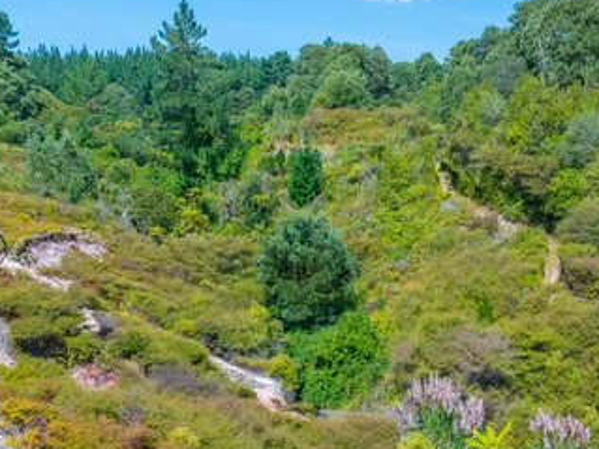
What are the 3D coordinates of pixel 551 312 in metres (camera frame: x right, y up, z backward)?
(7.51, -2.63, -18.23)

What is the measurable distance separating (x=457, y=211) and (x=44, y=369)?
1816 cm

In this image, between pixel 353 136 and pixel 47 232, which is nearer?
pixel 47 232

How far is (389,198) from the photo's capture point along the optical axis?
31.4 m

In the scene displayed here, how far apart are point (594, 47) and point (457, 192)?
10.3 meters

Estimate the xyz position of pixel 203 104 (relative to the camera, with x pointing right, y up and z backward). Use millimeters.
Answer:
(-6556, 8400, -46863)

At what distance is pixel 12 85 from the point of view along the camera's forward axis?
201ft

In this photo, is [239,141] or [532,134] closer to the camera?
[532,134]

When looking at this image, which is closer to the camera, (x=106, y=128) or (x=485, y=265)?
(x=485, y=265)

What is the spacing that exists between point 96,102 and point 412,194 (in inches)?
2377

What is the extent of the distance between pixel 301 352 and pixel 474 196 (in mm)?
11074

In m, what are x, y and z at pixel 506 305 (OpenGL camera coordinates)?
(6.77, -2.64, -20.20)

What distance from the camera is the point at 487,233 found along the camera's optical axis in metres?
25.2

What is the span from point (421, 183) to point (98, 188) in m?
21.0

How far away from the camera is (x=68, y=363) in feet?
54.0

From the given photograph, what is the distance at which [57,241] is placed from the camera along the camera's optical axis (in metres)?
25.6

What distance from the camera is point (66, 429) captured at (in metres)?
10.2

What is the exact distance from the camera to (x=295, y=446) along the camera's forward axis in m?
13.7

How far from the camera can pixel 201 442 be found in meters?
10.9

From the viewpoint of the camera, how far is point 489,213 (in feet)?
87.3

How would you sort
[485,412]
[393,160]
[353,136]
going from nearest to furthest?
1. [485,412]
2. [393,160]
3. [353,136]

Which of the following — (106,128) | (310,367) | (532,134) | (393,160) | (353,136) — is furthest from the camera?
(106,128)

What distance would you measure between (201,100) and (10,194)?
62.3ft
